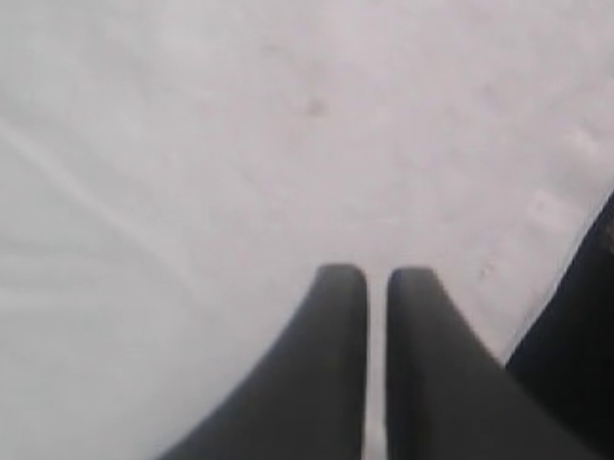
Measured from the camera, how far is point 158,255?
24.4 centimetres

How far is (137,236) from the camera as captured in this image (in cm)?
24.2

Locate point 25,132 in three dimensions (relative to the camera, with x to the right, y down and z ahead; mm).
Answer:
(-67, -24, 230)

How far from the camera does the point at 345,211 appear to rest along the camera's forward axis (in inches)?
10.45

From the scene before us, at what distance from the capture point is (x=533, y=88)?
293 mm

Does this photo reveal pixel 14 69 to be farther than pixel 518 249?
No

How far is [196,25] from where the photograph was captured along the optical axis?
0.806ft

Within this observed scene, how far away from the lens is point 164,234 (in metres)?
0.244

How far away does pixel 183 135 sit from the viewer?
0.806 ft

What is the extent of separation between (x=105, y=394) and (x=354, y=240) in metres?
0.076

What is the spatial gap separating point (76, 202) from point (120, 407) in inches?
2.02

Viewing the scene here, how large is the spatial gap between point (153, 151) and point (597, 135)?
151 mm

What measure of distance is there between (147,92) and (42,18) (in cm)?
3.0

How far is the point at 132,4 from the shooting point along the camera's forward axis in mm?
239

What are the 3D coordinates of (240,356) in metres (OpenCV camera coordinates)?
(-0.017, 0.033, 0.253)

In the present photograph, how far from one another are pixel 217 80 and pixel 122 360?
0.074 m

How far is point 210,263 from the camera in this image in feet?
0.818

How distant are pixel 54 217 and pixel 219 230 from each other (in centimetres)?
4.1

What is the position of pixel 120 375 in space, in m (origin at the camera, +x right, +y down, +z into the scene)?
(-0.045, 0.035, 0.241)
